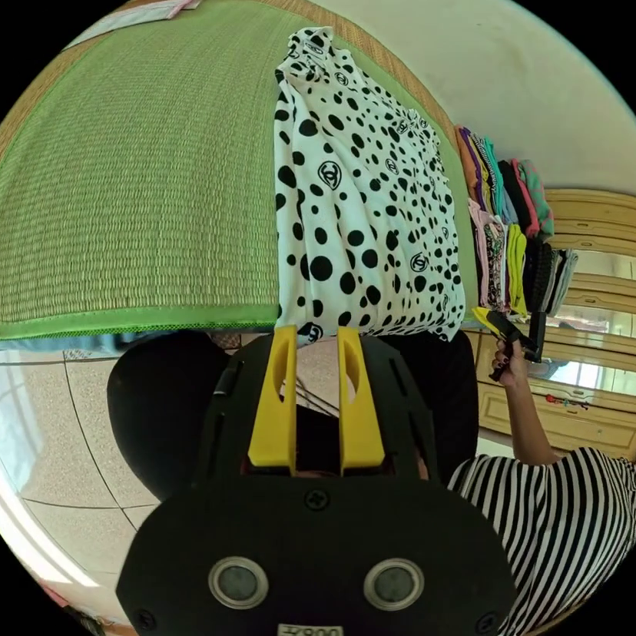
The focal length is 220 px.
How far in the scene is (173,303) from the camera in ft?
0.532

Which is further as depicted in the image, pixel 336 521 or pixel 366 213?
pixel 366 213

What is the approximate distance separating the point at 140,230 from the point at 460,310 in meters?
0.678

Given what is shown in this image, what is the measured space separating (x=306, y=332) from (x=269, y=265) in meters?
0.083

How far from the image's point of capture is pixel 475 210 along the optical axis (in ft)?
2.335

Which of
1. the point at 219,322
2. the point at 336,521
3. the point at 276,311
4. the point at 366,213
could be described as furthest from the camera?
the point at 366,213

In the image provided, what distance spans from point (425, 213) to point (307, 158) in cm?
32.1

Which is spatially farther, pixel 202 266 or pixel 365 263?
pixel 365 263

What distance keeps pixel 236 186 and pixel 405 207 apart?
0.318 m

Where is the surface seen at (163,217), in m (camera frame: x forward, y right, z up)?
(0.155, -0.140, 0.094)

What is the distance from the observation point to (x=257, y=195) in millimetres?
213

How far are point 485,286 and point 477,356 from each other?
0.943 m

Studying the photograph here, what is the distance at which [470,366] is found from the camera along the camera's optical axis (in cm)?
52.8

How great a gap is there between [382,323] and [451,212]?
1.618 feet

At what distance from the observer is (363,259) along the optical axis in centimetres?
27.7

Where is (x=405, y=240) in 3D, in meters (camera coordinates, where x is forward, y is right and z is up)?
(0.349, 0.152, 0.137)

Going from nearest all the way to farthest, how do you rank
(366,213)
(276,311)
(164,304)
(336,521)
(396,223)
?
(336,521)
(164,304)
(276,311)
(366,213)
(396,223)

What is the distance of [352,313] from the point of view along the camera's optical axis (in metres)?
0.267

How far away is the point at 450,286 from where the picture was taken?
481 millimetres

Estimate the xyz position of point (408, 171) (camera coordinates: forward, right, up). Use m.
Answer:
(0.379, 0.190, 0.315)

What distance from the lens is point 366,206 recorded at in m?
0.304

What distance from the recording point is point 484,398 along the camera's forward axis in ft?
4.270

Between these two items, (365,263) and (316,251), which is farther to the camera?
(365,263)
